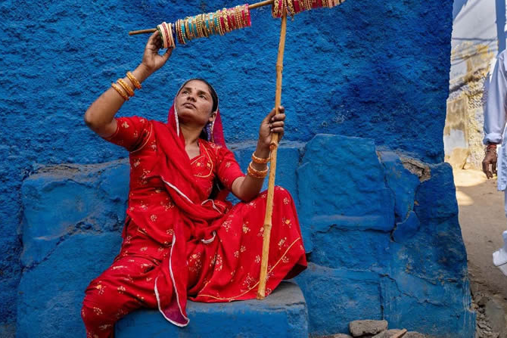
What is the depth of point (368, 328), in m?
2.541
